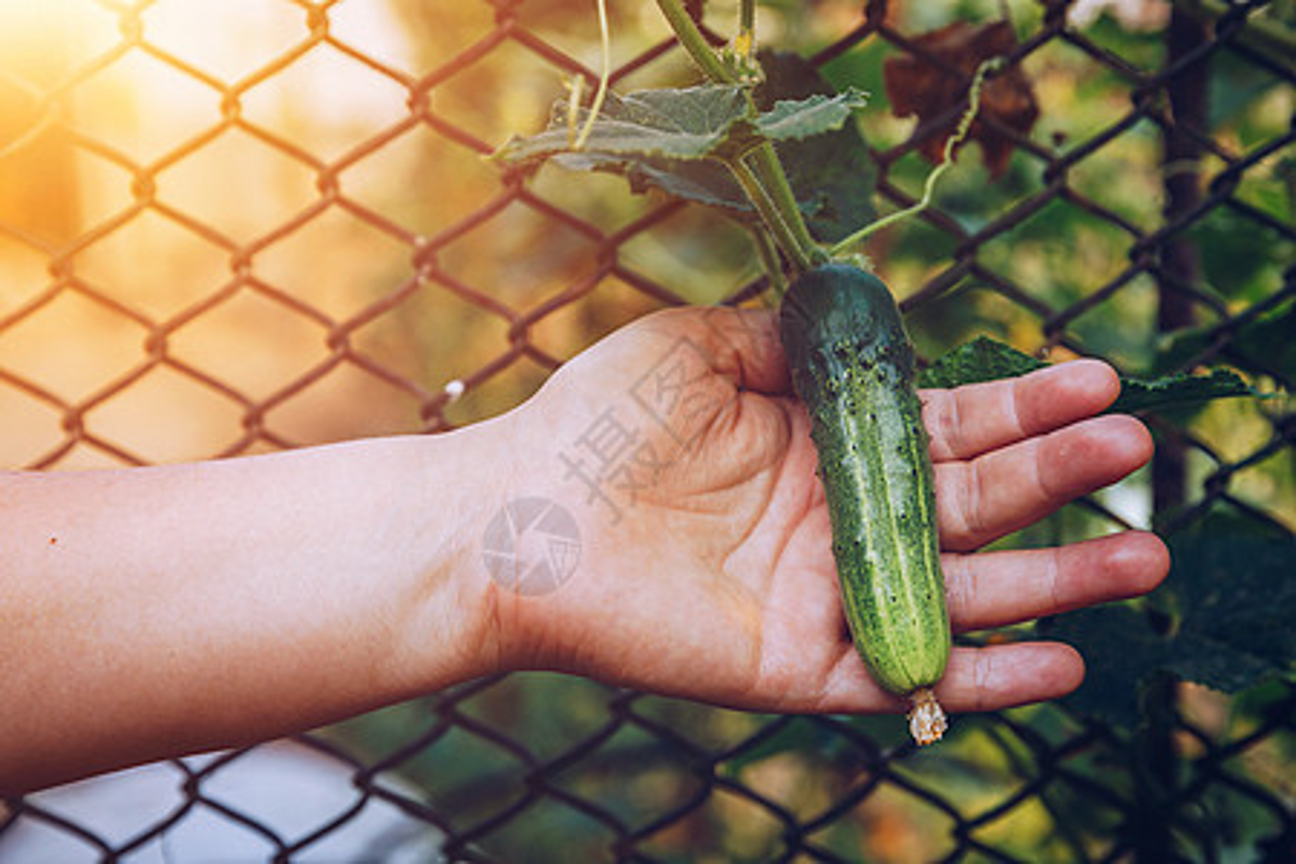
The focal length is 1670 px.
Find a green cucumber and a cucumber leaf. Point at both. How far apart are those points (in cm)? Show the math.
Green cucumber: pixel (874, 479), depth ≈ 46.0 cm
Cucumber leaf: pixel (681, 125), depth ≈ 42.6 cm
Offset across the image ≈ 10.6 cm
Depth offset = 46.0 − 42.6 = 3.4 cm
Total distance = √(offset across the image² + depth offset²) = √(10.6² + 3.4²) = 11.1 cm
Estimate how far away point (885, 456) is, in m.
0.462
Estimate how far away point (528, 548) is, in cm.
48.8
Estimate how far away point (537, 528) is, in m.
0.490
